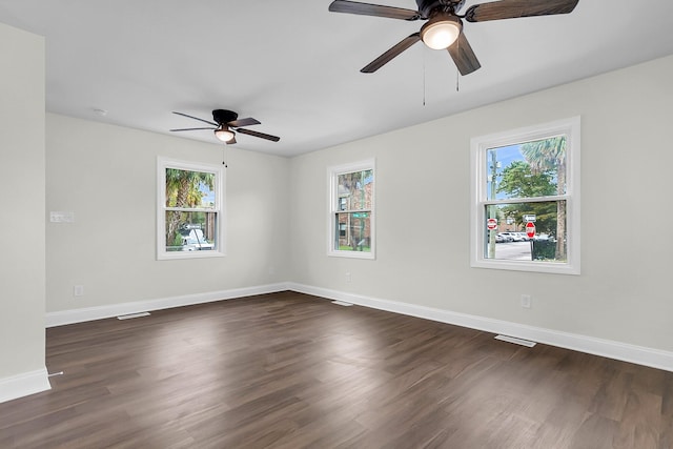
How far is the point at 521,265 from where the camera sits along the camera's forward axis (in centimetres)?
372

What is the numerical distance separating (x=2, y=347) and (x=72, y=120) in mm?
3143

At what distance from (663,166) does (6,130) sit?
17.1ft

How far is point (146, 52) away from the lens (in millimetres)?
2779

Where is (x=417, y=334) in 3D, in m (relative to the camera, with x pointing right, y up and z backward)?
(0.93, -1.26, -3.82)

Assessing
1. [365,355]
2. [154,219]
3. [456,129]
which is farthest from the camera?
[154,219]

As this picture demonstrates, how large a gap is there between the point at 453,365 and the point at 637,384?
1338mm

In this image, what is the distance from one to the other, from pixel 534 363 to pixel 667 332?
1.10 meters

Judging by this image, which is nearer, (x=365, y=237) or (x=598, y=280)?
(x=598, y=280)

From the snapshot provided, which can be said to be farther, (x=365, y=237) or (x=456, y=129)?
(x=365, y=237)

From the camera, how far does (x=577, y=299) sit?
3.32 m

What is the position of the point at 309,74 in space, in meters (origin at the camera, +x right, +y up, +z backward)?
(-0.25, 1.42, -3.18)

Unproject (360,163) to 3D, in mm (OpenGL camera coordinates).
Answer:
(385, 992, -5461)

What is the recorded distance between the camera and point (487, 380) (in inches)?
105

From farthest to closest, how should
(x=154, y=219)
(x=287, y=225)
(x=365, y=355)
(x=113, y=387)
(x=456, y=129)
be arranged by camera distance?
(x=287, y=225), (x=154, y=219), (x=456, y=129), (x=365, y=355), (x=113, y=387)

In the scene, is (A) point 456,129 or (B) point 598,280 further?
(A) point 456,129

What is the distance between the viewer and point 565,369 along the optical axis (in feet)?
9.40

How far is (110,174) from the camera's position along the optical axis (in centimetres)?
466

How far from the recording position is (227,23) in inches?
94.7

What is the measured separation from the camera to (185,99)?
12.3ft

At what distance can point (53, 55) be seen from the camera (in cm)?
282

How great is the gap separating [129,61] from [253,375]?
2901mm

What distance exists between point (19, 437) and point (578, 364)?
410cm
